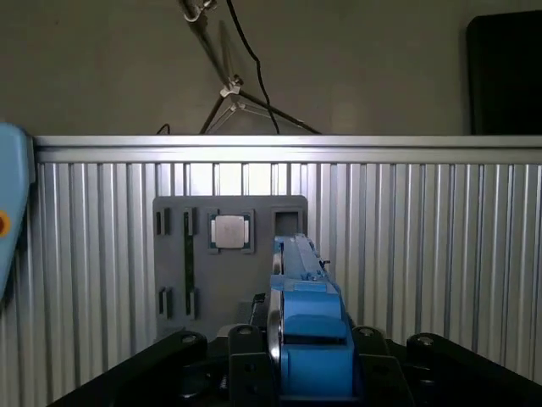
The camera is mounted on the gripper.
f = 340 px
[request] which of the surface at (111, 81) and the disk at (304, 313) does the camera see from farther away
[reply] The surface at (111, 81).
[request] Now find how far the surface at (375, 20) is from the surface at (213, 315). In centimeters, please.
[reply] 125.9cm.
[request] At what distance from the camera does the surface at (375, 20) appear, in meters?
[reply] 1.253m.
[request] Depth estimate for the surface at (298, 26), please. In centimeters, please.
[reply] 125.3cm.
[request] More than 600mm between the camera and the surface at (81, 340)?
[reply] No.
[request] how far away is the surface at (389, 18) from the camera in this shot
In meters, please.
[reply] 1.253m.
